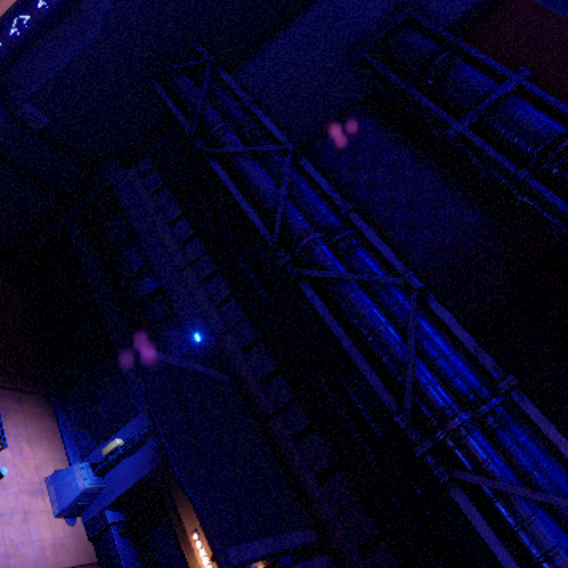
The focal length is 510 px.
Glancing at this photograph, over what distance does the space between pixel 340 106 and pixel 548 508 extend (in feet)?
46.4

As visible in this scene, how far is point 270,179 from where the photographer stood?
533 inches

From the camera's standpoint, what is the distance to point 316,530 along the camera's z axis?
451 inches

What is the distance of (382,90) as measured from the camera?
18.1 metres

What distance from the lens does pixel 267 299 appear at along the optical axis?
14.2m

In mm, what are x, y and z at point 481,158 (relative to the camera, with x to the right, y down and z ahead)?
(6084, -3989, 15881)

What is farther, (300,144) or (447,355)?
(300,144)

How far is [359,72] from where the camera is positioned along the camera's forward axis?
18.4m

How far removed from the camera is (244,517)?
9.06 m

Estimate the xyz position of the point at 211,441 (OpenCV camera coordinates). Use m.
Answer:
(-1.38, 2.84, 9.83)

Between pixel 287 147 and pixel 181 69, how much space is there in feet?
20.8

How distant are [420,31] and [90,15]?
11673 mm

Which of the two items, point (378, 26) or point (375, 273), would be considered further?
point (378, 26)

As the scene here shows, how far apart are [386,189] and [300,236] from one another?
20.1 feet

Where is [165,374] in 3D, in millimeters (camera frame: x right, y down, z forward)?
(-2328, 1676, 10032)

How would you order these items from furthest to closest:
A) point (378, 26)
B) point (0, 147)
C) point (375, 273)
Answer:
point (378, 26) → point (0, 147) → point (375, 273)

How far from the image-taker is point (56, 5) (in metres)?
15.8

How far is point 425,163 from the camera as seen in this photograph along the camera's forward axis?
17.0 meters

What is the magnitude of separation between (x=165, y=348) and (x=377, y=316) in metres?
6.79

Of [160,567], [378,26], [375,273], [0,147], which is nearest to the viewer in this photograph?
[375,273]

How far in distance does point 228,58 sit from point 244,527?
1534 cm

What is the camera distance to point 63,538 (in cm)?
1312

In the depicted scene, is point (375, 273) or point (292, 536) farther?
point (375, 273)
